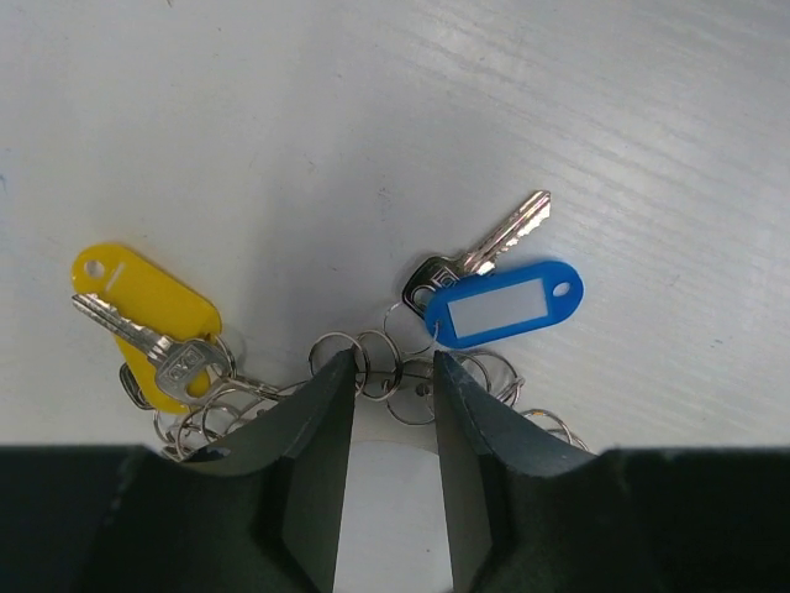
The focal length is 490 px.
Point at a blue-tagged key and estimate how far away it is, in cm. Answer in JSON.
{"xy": [491, 308], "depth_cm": 14.9}
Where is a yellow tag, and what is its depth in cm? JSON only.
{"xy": [146, 295], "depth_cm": 15.3}
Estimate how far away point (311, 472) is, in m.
0.07
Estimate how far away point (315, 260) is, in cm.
14.9
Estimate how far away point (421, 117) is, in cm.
13.4
